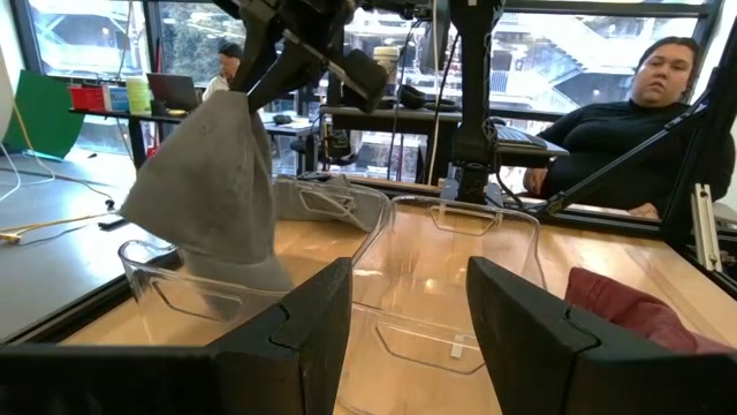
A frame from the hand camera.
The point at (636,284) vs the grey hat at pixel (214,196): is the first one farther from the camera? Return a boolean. true
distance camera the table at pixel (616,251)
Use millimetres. 613 millimetres
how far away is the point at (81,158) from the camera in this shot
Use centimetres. 422.9 centimetres
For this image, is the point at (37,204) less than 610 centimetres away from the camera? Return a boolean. true
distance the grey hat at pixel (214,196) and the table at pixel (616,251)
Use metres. 0.630 metres
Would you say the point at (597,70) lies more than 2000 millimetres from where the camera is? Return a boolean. true
